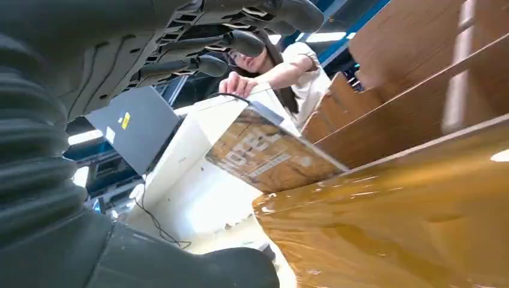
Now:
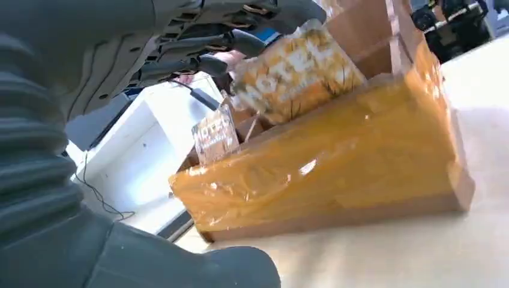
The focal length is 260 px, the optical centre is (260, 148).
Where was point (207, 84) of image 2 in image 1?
[268, 98]
